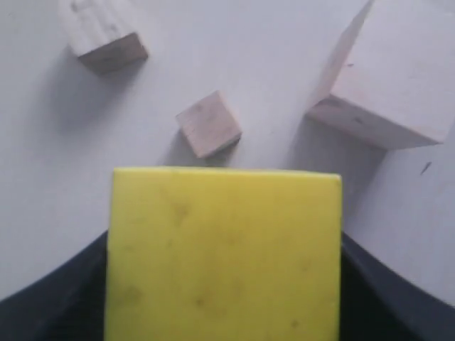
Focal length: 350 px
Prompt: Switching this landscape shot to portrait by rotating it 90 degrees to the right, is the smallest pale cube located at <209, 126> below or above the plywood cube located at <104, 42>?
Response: below

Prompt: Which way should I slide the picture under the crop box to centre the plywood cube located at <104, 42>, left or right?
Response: right

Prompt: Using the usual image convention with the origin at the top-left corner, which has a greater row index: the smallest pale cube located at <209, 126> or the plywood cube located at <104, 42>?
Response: the smallest pale cube

